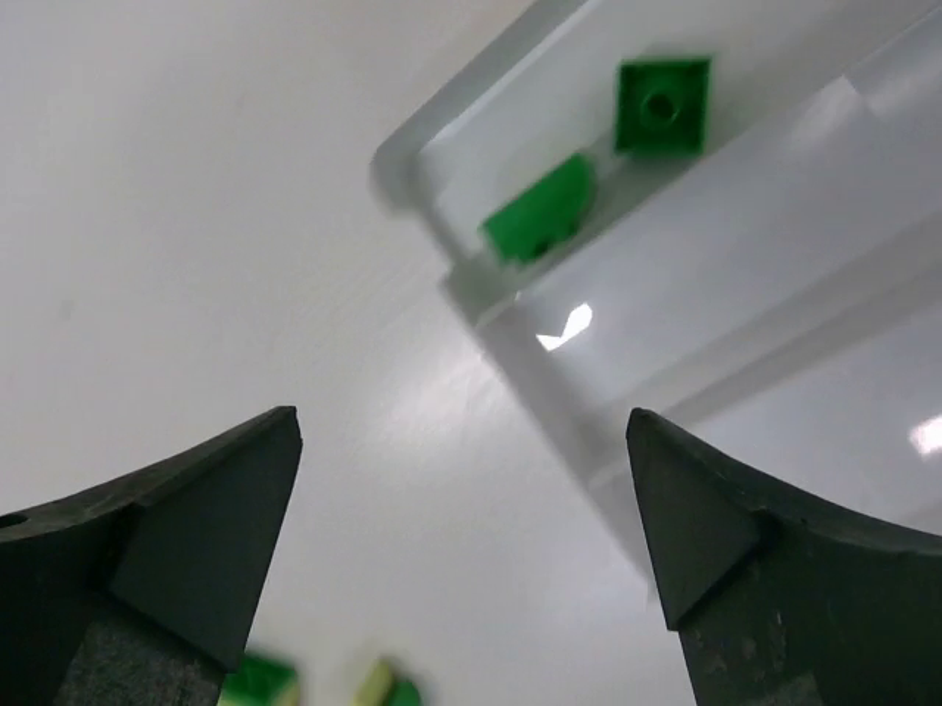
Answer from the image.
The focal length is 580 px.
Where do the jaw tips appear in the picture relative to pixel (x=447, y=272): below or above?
Below.
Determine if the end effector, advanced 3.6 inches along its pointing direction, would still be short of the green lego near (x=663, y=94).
Yes.
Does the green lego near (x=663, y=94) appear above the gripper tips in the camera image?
Yes.
